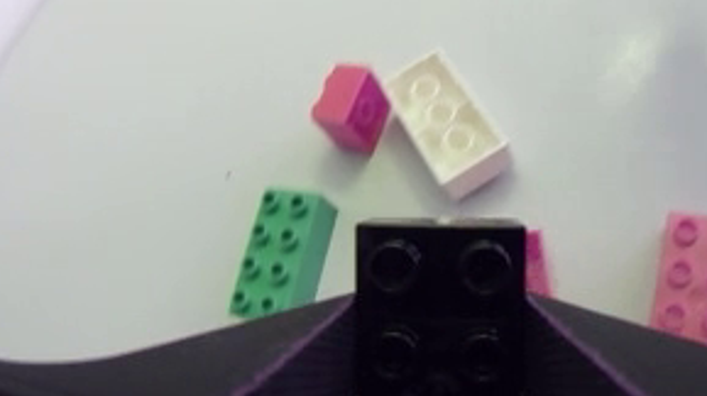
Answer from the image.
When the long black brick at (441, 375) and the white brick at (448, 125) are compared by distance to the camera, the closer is the long black brick.
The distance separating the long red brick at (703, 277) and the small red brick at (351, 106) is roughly 16.1 cm.
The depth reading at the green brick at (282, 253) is 23.2 cm.
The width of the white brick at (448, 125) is 3.1 cm.
